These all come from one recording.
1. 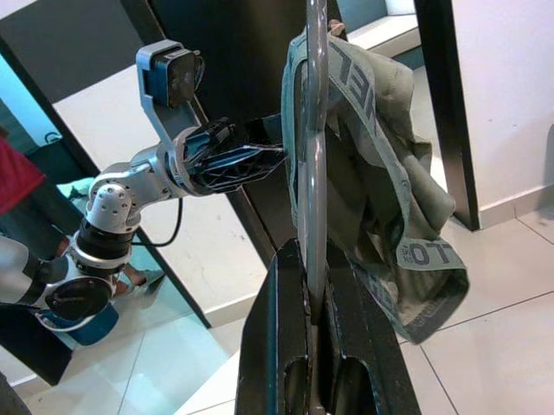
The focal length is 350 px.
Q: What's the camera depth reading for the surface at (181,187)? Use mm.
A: 321mm.
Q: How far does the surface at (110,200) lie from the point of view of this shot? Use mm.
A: 344mm.
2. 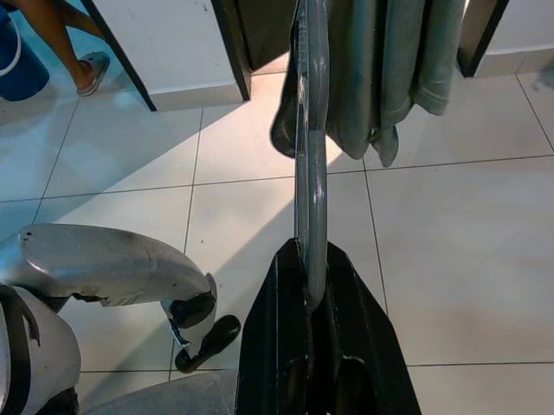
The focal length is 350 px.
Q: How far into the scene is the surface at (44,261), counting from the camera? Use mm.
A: 349mm.
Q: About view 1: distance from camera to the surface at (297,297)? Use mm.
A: 72mm.
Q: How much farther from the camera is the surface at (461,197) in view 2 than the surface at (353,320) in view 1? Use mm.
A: 839mm.
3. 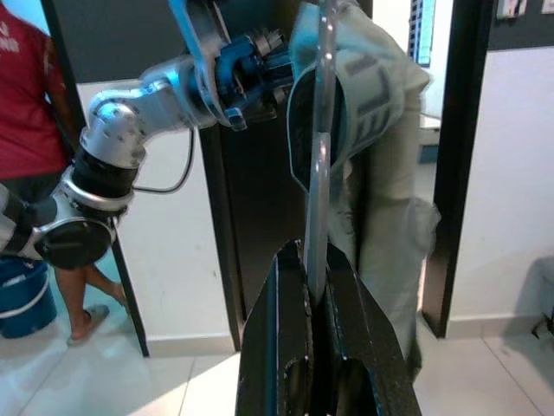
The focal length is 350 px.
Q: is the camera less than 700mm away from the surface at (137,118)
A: Yes.
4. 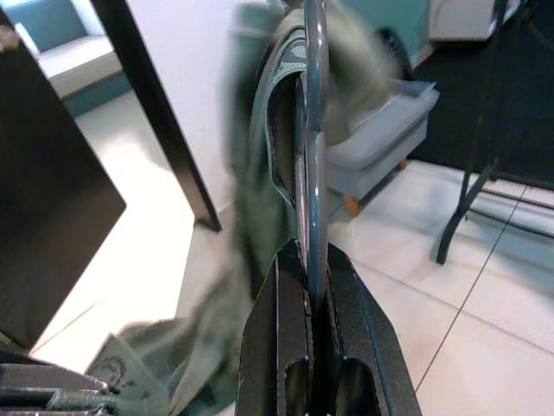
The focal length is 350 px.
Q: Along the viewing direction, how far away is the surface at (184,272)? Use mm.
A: 1224mm.
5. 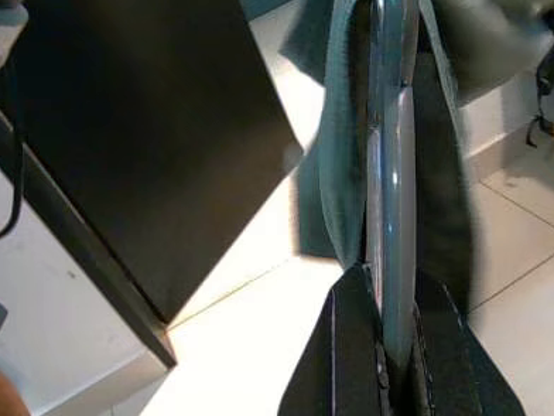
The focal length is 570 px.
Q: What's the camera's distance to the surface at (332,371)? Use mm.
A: 71mm.
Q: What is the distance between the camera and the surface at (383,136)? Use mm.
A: 83mm.
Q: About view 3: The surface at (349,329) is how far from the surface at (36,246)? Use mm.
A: 359mm.
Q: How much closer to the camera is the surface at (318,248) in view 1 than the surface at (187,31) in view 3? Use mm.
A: 185mm.
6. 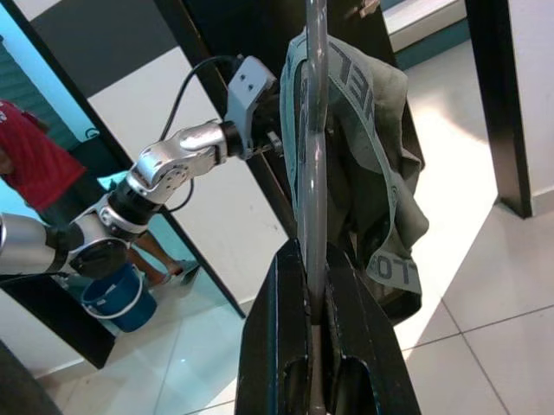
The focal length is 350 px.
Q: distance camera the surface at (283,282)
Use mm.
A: 77mm.
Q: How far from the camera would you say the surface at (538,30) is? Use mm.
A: 876mm.
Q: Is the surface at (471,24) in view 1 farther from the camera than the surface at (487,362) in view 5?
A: Yes.
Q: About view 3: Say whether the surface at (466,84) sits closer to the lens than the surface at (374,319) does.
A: No.
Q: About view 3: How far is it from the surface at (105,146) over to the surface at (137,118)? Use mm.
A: 42mm.
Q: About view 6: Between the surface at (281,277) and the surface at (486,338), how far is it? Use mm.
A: 1045mm.
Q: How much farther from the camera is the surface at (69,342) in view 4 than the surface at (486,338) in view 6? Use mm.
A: 204mm.
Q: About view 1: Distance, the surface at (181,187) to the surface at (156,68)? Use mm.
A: 102mm.
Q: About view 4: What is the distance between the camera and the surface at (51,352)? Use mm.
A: 1091mm.
